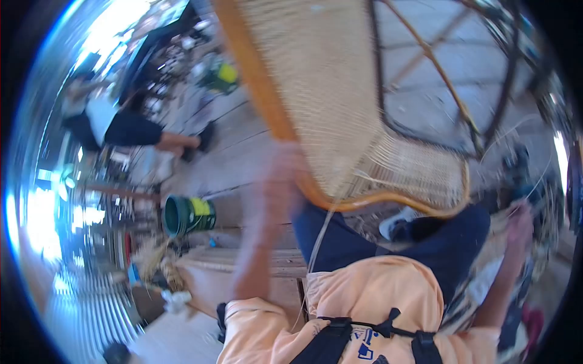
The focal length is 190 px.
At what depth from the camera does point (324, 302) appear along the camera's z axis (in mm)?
385

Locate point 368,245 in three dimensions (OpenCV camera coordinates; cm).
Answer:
(17.4, 14.1, 41.9)

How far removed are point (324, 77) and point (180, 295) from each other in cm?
137.5

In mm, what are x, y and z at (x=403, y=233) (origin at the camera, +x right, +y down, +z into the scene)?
(401, 174, 608)

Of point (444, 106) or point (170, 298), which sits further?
point (170, 298)

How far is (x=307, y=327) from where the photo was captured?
0.746 feet

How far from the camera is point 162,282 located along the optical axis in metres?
0.972

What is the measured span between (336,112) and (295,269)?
624 millimetres

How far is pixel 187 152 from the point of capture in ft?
5.392

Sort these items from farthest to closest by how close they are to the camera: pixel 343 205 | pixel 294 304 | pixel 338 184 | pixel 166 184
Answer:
1. pixel 166 184
2. pixel 294 304
3. pixel 343 205
4. pixel 338 184

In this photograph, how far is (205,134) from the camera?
1523 mm

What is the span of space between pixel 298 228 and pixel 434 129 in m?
0.792

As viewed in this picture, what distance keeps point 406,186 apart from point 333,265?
1.108ft

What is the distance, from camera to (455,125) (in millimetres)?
656

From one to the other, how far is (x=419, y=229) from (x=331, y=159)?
417 millimetres

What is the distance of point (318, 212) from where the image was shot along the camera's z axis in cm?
49.9

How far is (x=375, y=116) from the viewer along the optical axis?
534 millimetres

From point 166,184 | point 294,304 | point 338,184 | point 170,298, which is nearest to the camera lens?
point 338,184

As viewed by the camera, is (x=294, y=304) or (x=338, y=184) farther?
(x=294, y=304)

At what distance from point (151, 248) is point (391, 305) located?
1748 mm

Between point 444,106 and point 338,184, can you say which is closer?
point 338,184

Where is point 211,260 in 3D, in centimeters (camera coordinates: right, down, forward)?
(-54.5, 46.4, 103.6)

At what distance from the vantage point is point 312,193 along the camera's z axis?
1.398 ft
